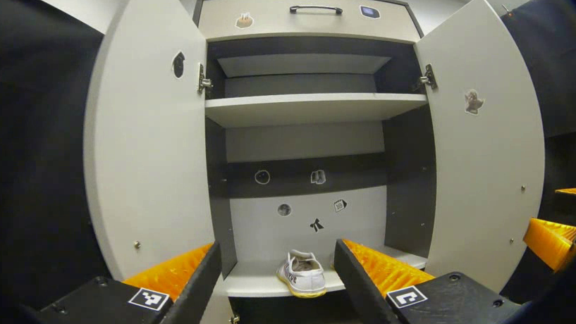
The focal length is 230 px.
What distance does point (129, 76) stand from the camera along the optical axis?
0.160 metres

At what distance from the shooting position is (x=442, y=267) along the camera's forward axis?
33.3 centimetres

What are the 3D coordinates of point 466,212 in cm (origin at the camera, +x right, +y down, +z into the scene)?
(31.5, 10.8, 29.7)

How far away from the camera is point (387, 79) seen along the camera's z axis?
21.72 inches

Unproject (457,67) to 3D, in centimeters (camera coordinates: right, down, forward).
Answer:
(31.2, -18.6, 28.9)

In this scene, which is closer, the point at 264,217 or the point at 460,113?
the point at 460,113

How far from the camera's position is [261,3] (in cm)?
37.8

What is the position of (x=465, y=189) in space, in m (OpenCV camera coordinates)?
(0.313, 0.063, 0.304)

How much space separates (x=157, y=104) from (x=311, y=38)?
352 millimetres

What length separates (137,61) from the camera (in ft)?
0.552

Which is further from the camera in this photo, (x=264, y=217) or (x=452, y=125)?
(x=264, y=217)

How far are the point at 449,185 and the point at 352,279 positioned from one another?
1.199 ft

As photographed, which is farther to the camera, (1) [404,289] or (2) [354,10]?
(2) [354,10]

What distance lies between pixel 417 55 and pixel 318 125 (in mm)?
350

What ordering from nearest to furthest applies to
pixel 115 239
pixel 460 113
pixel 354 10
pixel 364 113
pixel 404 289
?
1. pixel 404 289
2. pixel 115 239
3. pixel 460 113
4. pixel 354 10
5. pixel 364 113

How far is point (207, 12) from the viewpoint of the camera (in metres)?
0.360

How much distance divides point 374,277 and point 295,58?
550mm

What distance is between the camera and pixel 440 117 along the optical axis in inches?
14.59

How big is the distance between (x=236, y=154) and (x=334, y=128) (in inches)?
11.47

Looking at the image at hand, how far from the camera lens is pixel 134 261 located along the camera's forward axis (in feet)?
0.498

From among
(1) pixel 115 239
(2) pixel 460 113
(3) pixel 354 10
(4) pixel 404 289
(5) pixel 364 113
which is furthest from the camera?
(5) pixel 364 113

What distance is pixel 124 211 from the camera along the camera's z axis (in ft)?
0.509

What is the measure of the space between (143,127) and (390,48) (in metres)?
0.543
